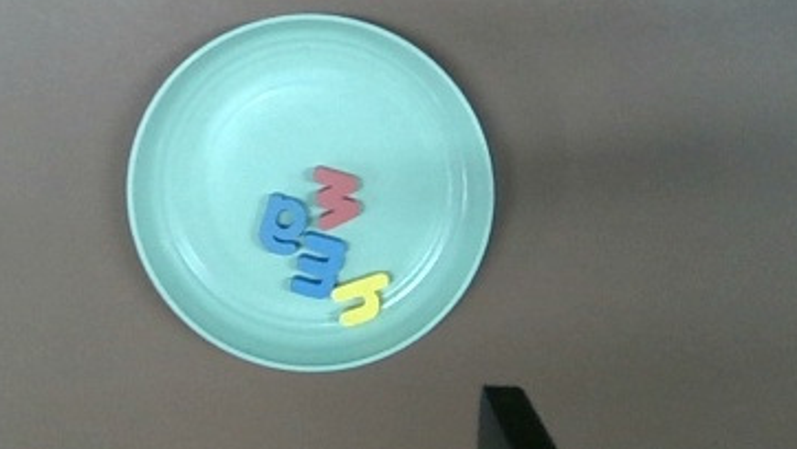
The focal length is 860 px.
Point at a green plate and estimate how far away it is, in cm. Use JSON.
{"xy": [289, 95], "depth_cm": 47.9}
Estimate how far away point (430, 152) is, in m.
0.48
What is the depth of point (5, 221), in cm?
50.0
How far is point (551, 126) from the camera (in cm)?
48.0
